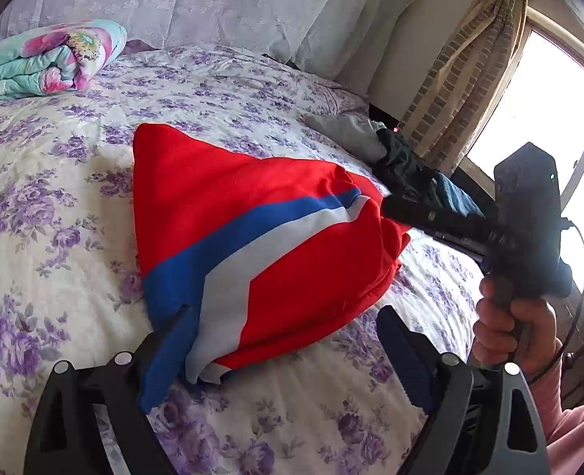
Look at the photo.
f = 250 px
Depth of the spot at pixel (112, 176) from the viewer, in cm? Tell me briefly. 16.7 centimeters, roughly.
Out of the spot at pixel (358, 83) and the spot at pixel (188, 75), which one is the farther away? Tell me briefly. The spot at pixel (358, 83) is further away.
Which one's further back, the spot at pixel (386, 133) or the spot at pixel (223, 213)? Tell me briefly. The spot at pixel (386, 133) is further away.
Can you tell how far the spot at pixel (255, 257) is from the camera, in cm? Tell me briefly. It's about 13.7 centimeters away.
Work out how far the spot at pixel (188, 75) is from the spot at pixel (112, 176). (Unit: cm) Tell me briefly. That's roughly 53.2 centimeters.
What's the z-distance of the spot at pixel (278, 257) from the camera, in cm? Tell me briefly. Depth: 14.1 centimeters.
